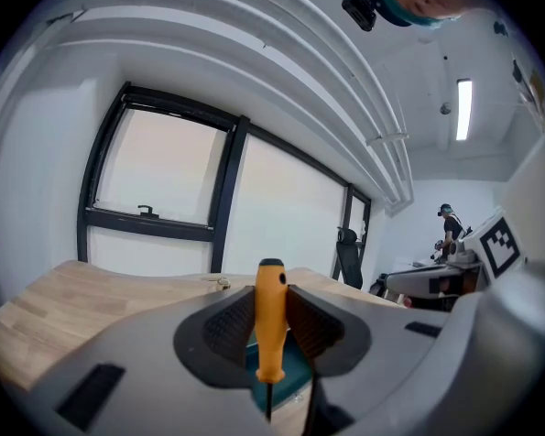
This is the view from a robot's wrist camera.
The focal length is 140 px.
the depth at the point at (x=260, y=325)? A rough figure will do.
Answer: Its depth is about 88 millimeters.
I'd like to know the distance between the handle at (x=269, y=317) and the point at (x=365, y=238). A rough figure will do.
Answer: They're about 2708 millimeters apart.
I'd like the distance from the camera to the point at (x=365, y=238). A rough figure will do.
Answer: About 2203 millimeters from the camera.
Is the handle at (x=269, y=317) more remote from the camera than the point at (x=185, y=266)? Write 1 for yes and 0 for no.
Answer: 0
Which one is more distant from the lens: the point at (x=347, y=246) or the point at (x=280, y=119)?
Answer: The point at (x=347, y=246) sits farther back.
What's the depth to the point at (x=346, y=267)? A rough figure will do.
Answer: The point at (x=346, y=267) sits about 1037 millimeters away.
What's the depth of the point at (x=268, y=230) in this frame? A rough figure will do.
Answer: I'd estimate 1127 millimeters.
